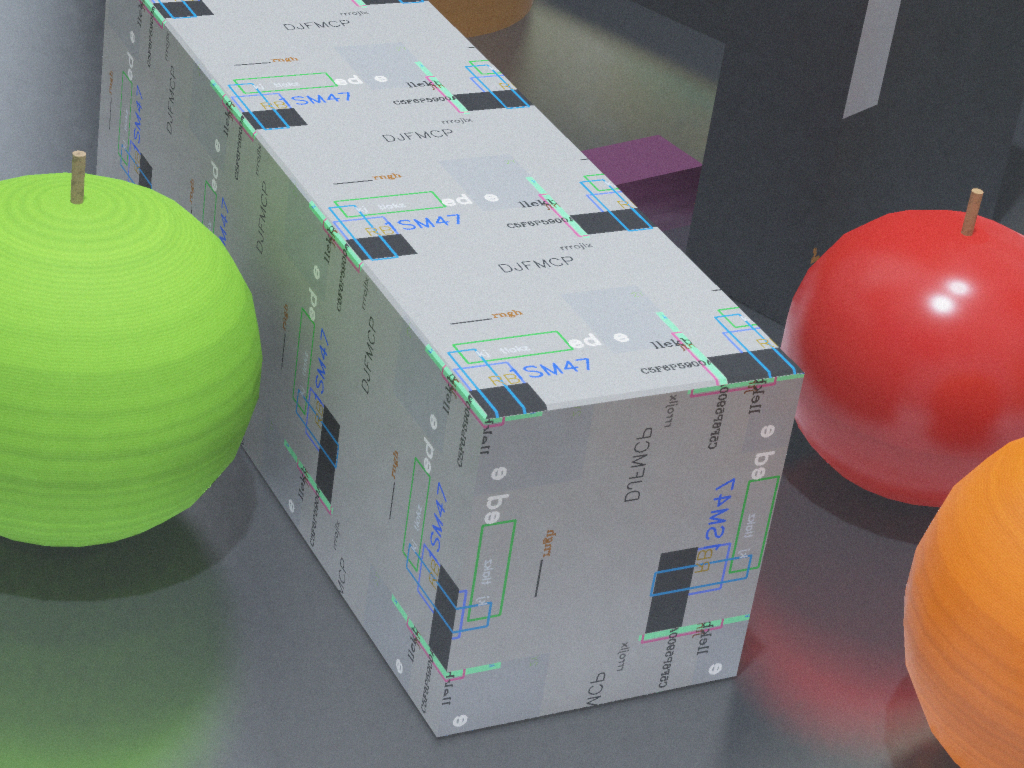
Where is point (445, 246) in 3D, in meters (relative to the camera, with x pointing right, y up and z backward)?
(-0.013, 0.026, -0.487)

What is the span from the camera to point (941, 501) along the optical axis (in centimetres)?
54.8

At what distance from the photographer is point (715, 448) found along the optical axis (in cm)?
46.5

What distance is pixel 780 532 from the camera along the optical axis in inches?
21.59

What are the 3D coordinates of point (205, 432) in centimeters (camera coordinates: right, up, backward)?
(-5.8, -0.9, -48.5)

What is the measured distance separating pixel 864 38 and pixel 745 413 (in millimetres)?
153

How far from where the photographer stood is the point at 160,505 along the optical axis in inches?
19.25

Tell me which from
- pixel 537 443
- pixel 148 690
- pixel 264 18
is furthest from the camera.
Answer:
pixel 264 18

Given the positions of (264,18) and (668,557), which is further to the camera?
(264,18)

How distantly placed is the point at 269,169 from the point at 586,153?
0.159m

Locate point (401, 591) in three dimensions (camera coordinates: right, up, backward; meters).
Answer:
(-0.021, -0.039, -0.479)

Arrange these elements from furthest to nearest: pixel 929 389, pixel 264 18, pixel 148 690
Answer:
pixel 264 18
pixel 929 389
pixel 148 690

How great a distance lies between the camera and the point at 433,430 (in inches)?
17.98

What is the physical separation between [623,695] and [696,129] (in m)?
0.265

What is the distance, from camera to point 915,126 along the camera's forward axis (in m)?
0.625

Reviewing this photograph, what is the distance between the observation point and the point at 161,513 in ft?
1.618

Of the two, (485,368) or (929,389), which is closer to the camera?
(485,368)

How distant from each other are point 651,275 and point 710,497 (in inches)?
1.81

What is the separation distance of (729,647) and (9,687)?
0.138 m

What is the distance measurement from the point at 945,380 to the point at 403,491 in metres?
0.124

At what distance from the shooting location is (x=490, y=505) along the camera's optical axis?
44.8cm

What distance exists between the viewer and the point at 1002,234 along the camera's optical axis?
0.548m
